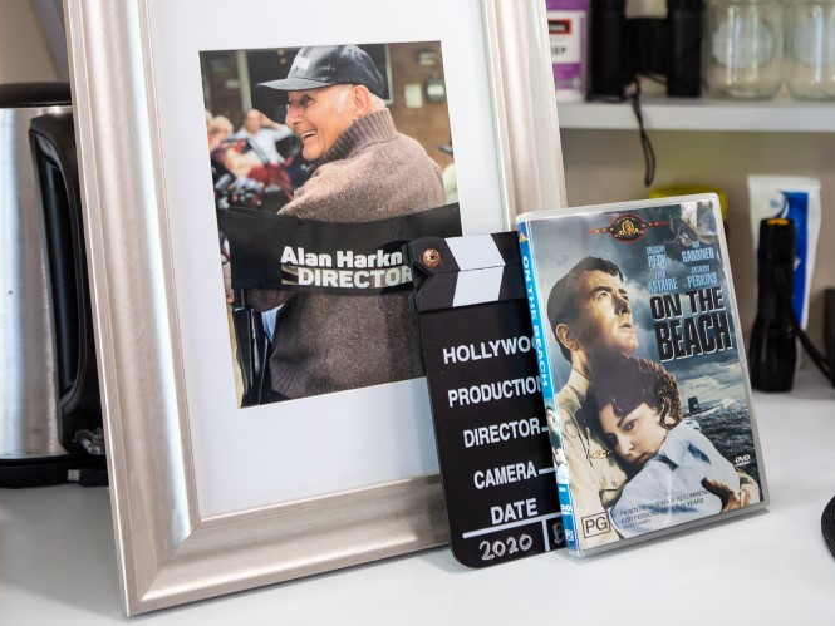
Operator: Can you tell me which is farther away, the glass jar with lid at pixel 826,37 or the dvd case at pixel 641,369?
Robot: the glass jar with lid
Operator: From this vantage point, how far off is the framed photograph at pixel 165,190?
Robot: 88.1 centimetres
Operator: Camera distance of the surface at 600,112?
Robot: 125.6 centimetres
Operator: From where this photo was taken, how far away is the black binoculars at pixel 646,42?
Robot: 127.9 centimetres
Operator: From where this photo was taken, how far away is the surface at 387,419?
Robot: 92.4 centimetres
